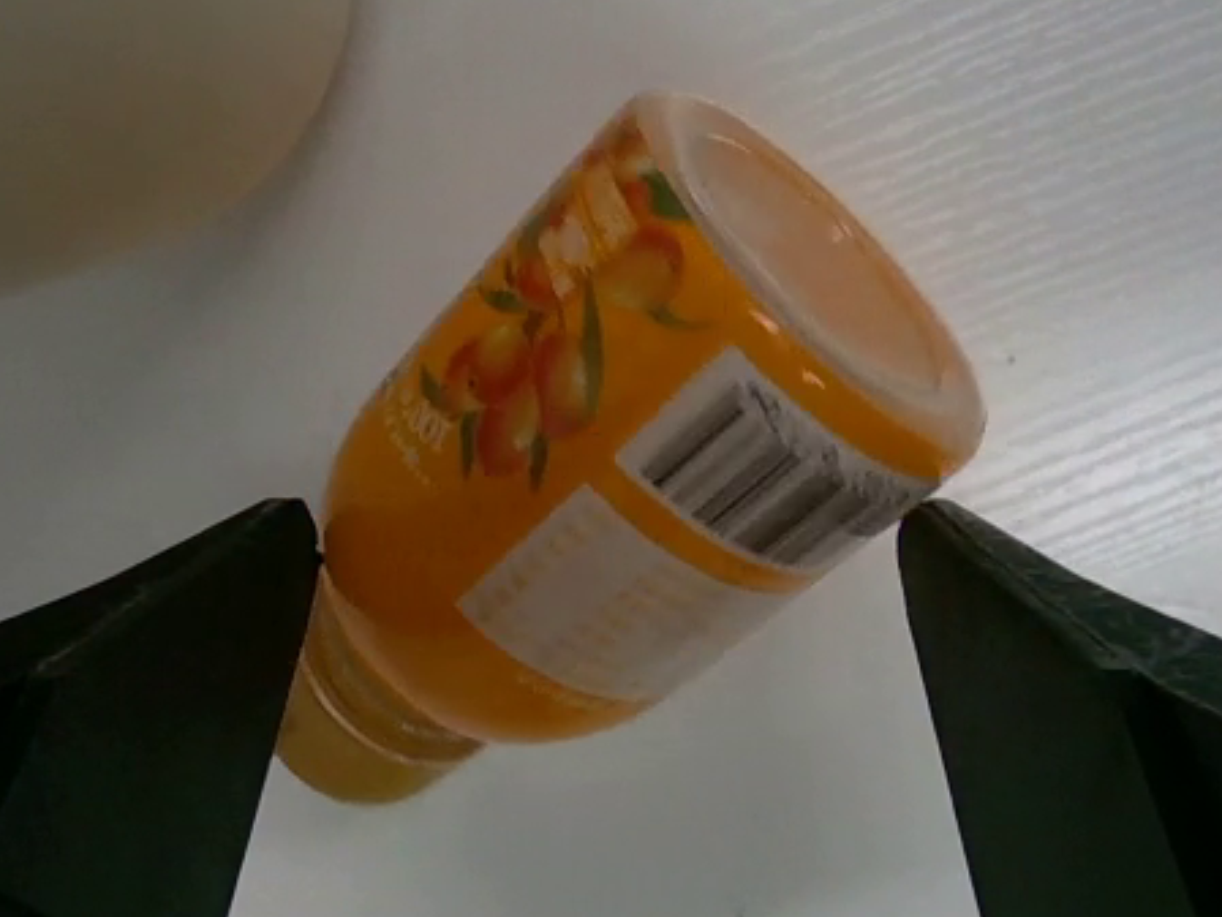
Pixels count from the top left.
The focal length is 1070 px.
I need the width of the orange bottle.
Answer:
about 5.4 cm
What's the span of the orange bottle along its longest direction?
Answer:
about 12.0 cm
